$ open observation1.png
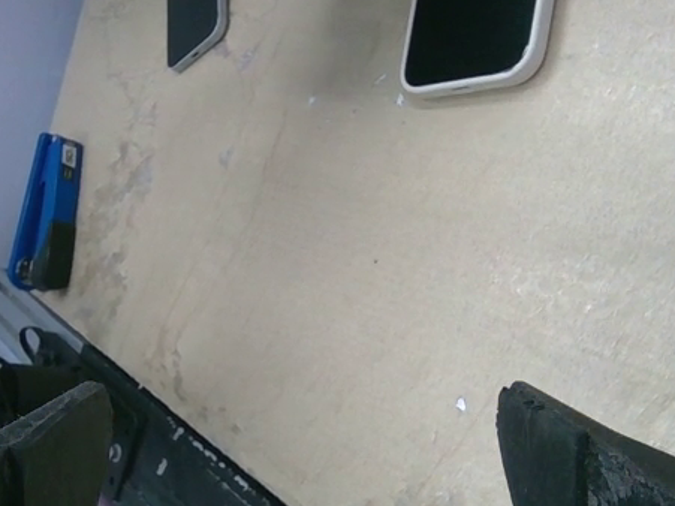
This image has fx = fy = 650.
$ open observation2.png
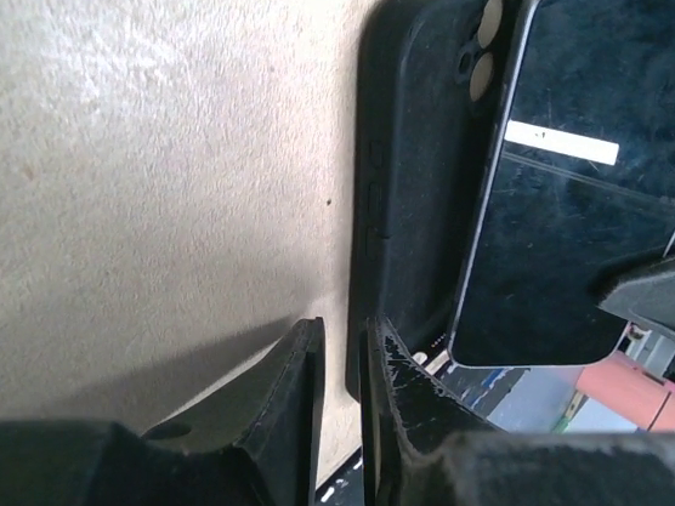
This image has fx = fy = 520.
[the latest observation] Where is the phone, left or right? Right.
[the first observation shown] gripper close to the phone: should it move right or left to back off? Left.
